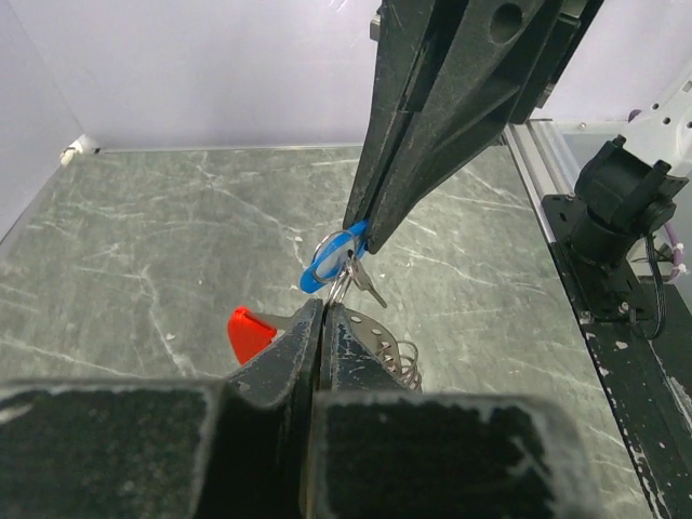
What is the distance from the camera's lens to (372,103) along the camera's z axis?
134mm

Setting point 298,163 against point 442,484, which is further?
point 298,163

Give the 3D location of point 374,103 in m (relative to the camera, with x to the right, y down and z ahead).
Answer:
(0.009, -0.050, 0.133)

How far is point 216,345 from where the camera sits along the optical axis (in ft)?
1.50

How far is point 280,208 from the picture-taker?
0.59m

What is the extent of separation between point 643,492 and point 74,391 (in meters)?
0.46

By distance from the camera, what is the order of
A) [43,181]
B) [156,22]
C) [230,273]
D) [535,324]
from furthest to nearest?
[43,181] → [156,22] → [230,273] → [535,324]

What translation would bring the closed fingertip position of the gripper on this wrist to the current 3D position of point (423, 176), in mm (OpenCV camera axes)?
(27, -50, 3)

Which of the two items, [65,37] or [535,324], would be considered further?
[65,37]

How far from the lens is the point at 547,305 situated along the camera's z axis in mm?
477

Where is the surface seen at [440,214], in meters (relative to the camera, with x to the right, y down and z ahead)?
(0.130, -0.065, 0.575)

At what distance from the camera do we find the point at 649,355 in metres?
0.43

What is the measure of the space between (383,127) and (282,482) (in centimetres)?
10.6

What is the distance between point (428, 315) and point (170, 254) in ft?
1.09

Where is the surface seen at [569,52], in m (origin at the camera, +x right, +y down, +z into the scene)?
(0.078, -0.073, 0.145)

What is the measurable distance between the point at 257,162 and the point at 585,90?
534mm

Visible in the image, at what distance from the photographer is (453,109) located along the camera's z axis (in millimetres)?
123

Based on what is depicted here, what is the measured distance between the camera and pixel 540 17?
0.411 feet

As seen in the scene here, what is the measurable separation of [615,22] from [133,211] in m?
0.73

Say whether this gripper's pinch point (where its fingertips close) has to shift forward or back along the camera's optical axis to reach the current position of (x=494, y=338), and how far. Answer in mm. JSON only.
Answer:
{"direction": "forward", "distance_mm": 303}

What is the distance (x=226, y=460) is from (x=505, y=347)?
17.75 inches

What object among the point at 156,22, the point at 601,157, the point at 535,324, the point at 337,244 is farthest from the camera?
the point at 156,22

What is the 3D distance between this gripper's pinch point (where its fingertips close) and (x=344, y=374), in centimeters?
6.5

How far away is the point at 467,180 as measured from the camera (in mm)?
618

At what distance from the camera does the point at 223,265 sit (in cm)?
52.8

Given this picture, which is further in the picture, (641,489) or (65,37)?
(65,37)

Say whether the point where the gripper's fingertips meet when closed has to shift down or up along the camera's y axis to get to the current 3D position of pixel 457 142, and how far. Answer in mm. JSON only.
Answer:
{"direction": "up", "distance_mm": 65}
